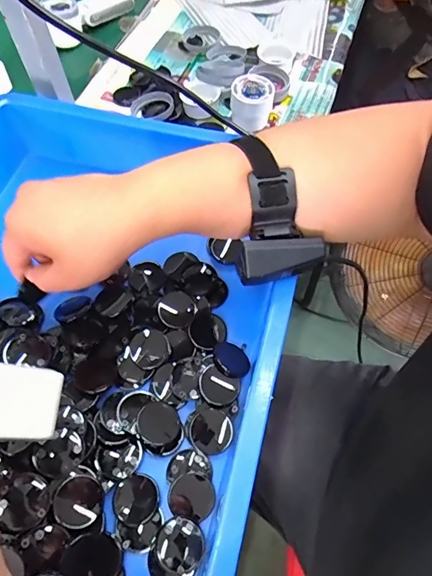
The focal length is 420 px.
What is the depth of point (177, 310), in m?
0.409
